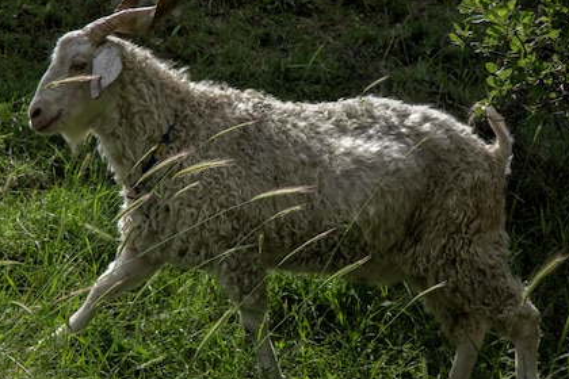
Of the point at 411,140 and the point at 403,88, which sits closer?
the point at 411,140

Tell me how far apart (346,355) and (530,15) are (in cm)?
263

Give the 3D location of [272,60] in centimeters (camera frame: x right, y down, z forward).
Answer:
(-7, -83, 1599)

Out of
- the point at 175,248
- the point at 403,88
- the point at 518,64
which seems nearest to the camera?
the point at 518,64

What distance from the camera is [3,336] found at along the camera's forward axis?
27.1ft

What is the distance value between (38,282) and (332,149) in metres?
1.72

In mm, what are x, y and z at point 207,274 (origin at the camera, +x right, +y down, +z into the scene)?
(-363, 402, 11788)

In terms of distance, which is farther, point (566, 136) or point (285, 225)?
point (566, 136)

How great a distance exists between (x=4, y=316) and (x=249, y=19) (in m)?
8.52

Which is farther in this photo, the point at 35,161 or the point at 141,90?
the point at 35,161

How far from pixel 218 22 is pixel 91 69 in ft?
18.1

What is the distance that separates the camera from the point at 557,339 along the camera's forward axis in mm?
13238

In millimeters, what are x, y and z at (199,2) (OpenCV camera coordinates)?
(-588, -1303, 17234)

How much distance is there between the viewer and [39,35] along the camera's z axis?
16.1 m

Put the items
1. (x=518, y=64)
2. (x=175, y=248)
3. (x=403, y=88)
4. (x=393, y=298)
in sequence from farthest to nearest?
(x=403, y=88)
(x=393, y=298)
(x=175, y=248)
(x=518, y=64)

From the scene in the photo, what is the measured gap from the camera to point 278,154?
11.5 metres

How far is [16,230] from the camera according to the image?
1245cm

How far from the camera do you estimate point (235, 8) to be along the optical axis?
17235 mm

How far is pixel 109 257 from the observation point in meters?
12.7

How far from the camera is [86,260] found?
12710 mm

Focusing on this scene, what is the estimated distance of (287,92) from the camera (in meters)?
15.7

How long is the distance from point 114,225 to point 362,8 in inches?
208

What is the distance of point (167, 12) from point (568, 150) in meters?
4.03
